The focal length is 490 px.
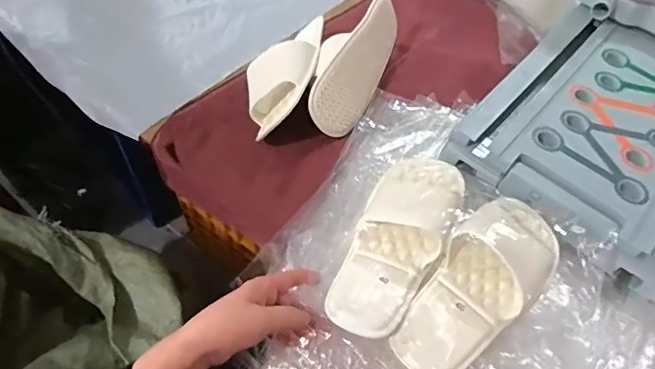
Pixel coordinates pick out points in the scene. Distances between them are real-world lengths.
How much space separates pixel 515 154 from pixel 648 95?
250mm

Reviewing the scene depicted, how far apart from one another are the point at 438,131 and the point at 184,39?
1.425 ft

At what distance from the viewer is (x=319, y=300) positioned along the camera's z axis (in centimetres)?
52.4

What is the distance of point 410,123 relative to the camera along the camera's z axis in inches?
27.22

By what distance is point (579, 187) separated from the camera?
1.940 feet

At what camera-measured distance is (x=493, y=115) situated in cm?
63.6

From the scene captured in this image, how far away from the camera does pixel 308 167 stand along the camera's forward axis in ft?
2.21

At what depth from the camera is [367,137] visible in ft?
2.21

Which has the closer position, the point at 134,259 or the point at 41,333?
the point at 134,259

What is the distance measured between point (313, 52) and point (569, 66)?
0.36 metres

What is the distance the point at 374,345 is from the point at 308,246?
0.14 meters

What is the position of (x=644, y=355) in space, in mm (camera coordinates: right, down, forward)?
(318, 172, 493)

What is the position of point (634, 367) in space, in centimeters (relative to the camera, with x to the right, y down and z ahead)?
(30.3, 18.1, 48.3)

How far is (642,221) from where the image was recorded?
56.2 cm

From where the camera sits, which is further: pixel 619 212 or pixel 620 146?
pixel 620 146

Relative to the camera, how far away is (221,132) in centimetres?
70.7

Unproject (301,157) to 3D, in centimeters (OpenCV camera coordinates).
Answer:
(-3.7, -3.7, 67.7)

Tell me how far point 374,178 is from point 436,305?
0.19 m

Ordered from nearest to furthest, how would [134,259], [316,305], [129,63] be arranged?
[316,305]
[134,259]
[129,63]

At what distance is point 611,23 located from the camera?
30.88 inches

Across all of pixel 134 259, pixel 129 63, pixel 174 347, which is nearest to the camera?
pixel 174 347

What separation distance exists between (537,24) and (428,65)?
8.82 inches

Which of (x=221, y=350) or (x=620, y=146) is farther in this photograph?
(x=620, y=146)
